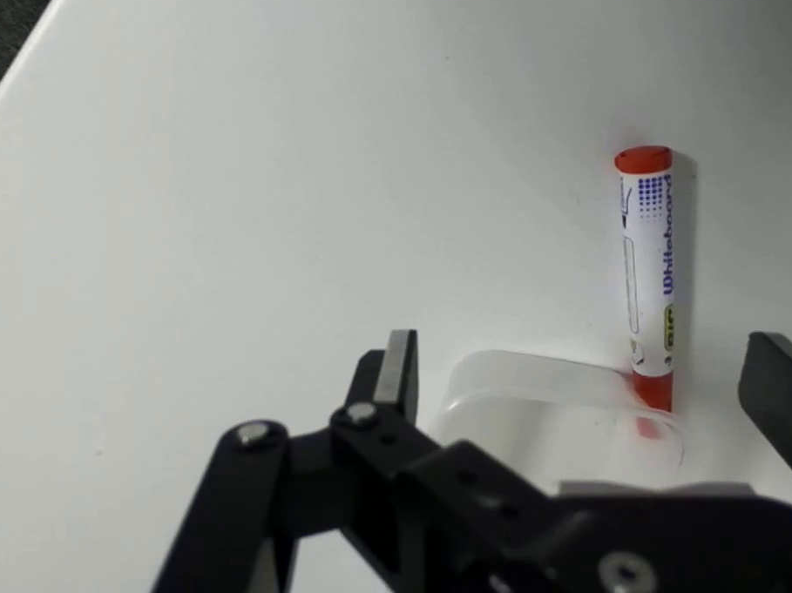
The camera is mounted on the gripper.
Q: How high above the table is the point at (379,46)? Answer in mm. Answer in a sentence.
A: It's 0 millimetres up.
